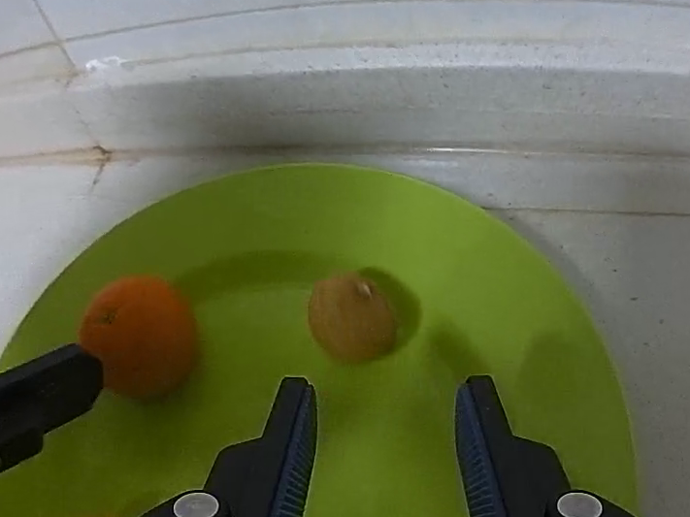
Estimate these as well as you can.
<question>Camera's view: is rightward or leftward the way to push the small orange fruit located at (136, 326) so it ends up touching the brownish-yellow round fruit located at (352, 321)?
(1) rightward
(2) leftward</question>
<answer>1</answer>
<question>Putting the brownish-yellow round fruit located at (352, 321) and the small orange fruit located at (136, 326) in a lunchbox without changing their sideways order in the image, on which side does the small orange fruit located at (136, 326) end up: right or left?
(1) right
(2) left</question>
<answer>2</answer>
